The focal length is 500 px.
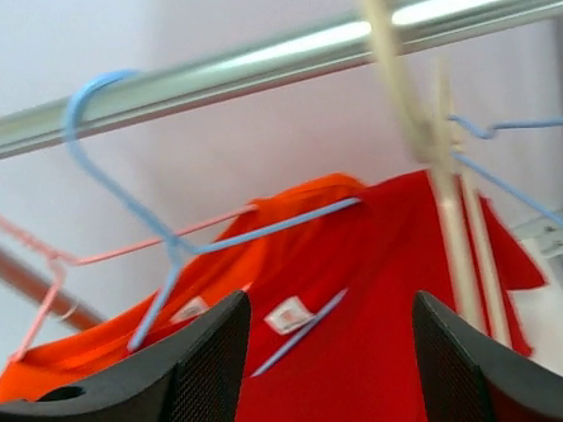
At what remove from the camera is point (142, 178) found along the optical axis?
599 mm

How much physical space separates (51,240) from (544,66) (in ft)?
2.06

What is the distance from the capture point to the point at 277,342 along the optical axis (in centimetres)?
34.8

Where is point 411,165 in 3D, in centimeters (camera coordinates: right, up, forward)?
(16.4, 5.8, 61.7)

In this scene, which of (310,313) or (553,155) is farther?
(553,155)

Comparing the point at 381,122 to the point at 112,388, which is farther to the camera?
the point at 381,122

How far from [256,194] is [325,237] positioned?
0.29 m

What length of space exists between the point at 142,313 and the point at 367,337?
0.560ft

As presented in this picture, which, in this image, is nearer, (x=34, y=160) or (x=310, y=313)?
(x=310, y=313)

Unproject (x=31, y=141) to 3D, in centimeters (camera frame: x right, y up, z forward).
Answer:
(-11.8, 3.3, 24.9)

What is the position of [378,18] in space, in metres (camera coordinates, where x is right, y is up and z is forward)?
(0.032, 0.063, 0.163)

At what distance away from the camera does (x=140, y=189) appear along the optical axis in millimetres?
611

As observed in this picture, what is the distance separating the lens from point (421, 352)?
133 millimetres

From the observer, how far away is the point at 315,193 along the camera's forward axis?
0.39 meters

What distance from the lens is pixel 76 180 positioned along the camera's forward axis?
1.954 feet

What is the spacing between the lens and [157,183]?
1.989 feet

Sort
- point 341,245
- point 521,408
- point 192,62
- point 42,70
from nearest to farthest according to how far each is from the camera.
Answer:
point 521,408 → point 192,62 → point 341,245 → point 42,70

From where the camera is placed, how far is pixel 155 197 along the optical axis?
0.62 metres

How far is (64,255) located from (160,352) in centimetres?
61.7

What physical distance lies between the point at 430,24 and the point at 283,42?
0.180 feet

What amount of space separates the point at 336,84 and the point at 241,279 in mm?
254

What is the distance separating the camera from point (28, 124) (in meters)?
0.24

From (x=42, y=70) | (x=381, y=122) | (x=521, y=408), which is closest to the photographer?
(x=521, y=408)
